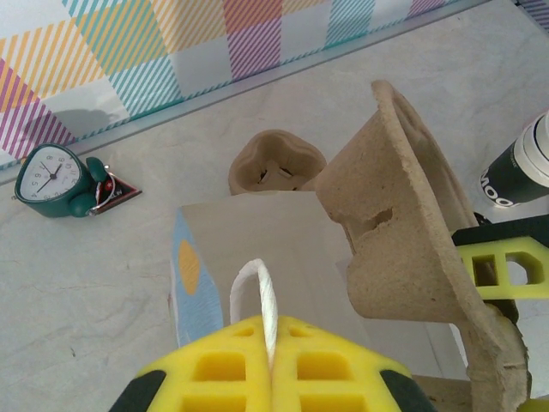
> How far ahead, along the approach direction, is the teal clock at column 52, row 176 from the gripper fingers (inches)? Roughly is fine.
13 inches.
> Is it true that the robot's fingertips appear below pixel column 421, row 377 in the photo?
No.
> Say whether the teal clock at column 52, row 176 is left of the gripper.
Yes.
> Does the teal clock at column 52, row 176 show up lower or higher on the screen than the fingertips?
Higher.
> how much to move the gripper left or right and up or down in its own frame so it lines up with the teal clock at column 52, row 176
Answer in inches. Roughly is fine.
11 inches left; 3 inches down.
